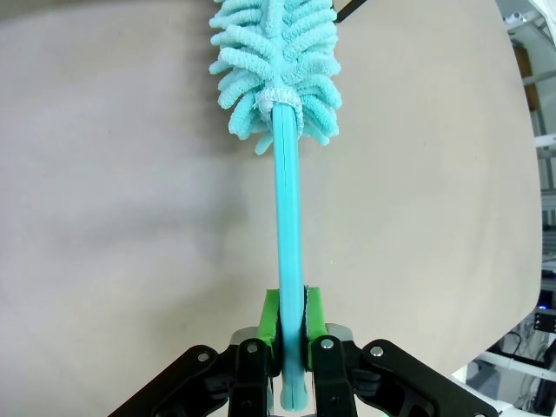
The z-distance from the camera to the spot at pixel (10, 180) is 154 mm.
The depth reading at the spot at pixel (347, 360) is 98 mm.
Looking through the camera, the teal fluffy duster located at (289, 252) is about 126 mm away.
